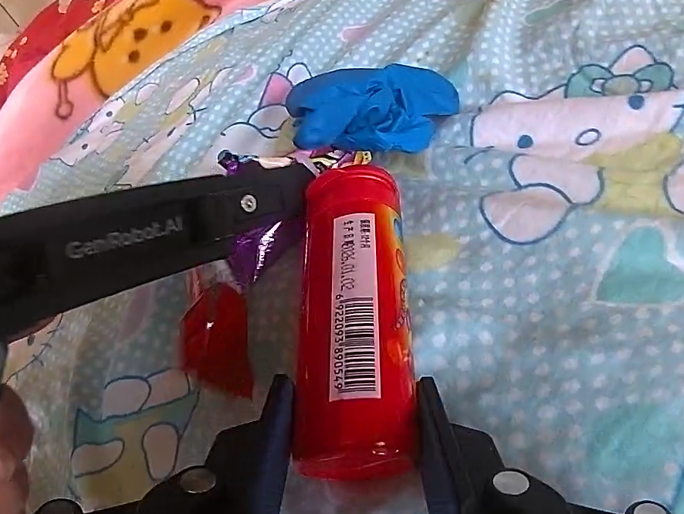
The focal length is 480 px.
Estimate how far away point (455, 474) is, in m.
0.080
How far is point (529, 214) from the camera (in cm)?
14.3
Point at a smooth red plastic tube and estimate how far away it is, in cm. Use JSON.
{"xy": [354, 308], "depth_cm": 11.9}
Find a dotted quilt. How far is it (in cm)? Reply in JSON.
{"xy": [665, 270], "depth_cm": 11.1}
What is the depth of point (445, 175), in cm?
17.2
